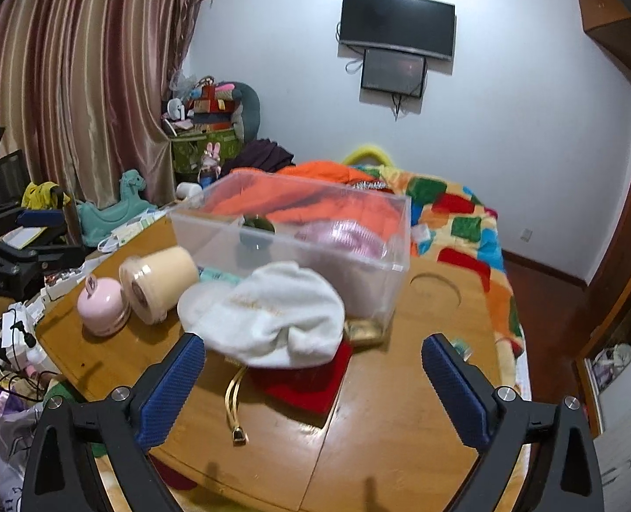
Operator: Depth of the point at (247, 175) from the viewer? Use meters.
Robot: roughly 0.380 m
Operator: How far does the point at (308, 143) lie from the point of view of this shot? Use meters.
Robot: roughly 1.829 m
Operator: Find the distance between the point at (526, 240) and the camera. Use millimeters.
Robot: roughly 1585 mm
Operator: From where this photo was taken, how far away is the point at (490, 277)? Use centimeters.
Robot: roughly 57.5 cm
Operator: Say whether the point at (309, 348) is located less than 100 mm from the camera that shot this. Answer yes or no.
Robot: no
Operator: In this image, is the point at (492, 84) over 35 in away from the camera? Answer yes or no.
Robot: yes
